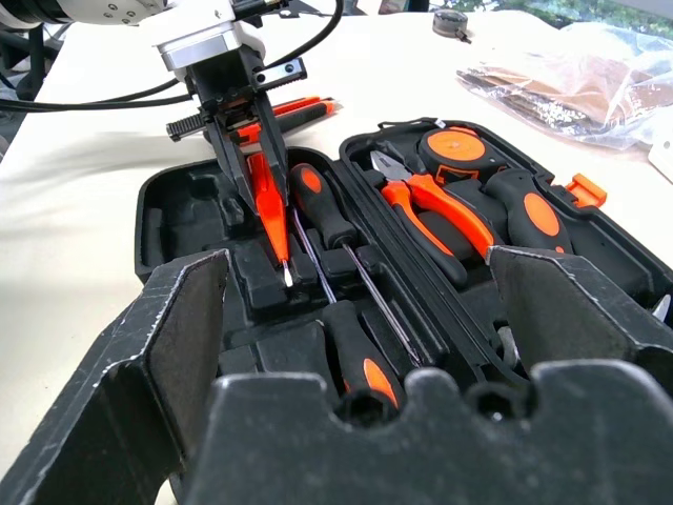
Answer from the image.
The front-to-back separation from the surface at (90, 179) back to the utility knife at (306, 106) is 3.6 inches.
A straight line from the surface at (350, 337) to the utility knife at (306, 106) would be 11.5 inches long.
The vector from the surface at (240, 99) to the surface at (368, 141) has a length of 5.0 inches.
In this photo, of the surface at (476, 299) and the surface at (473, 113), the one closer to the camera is the surface at (476, 299).
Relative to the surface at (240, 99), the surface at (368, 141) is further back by 3.5 inches.
